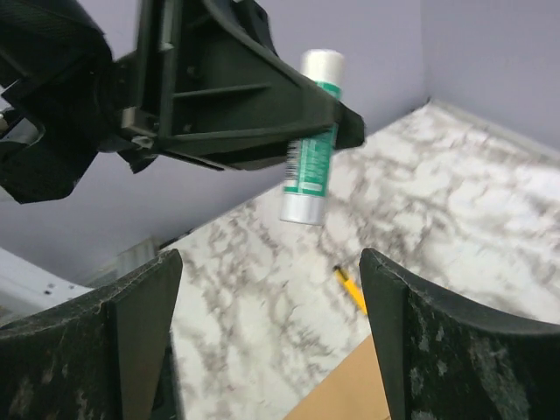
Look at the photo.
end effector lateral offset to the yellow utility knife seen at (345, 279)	right 11 centimetres
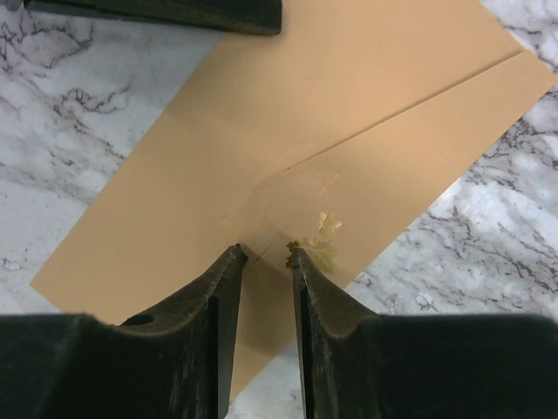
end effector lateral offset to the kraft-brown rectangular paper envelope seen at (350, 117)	right 3 centimetres
